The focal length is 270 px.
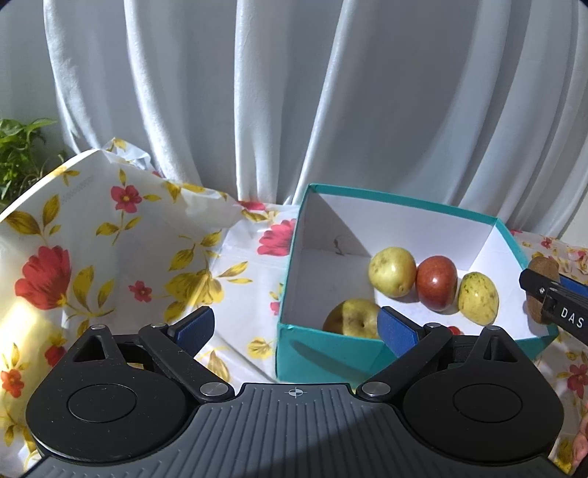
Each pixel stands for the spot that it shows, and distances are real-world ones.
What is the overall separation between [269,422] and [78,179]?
335 mm

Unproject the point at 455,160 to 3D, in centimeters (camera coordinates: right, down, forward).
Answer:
(29.8, -15.3, 42.9)

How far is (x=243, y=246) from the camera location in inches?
15.70

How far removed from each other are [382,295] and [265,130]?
28.2cm

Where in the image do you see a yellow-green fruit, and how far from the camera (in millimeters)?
(478, 298), 284 millimeters

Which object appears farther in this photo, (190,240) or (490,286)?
(190,240)

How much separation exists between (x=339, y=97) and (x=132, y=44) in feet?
1.016

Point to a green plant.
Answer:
[18,147]

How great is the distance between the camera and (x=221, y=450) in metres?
0.041

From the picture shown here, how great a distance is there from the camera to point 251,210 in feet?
1.466

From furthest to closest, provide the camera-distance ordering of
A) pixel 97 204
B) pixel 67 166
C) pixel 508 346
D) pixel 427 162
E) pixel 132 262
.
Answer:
pixel 427 162 > pixel 132 262 > pixel 97 204 > pixel 67 166 > pixel 508 346

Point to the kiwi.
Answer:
[540,267]

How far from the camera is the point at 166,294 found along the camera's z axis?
316 millimetres

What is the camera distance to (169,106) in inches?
13.99

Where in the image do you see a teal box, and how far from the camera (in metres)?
[331,351], 0.192 metres

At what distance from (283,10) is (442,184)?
0.411 meters

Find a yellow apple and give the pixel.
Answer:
[391,271]

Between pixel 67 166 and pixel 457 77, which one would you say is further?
pixel 457 77

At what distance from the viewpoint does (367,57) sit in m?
0.307

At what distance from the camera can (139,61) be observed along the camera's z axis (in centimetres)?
27.6

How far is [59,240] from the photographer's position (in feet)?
0.720

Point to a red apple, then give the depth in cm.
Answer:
(437, 282), 30.0 cm

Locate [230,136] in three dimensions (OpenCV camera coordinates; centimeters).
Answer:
(-10.6, -17.8, 42.6)
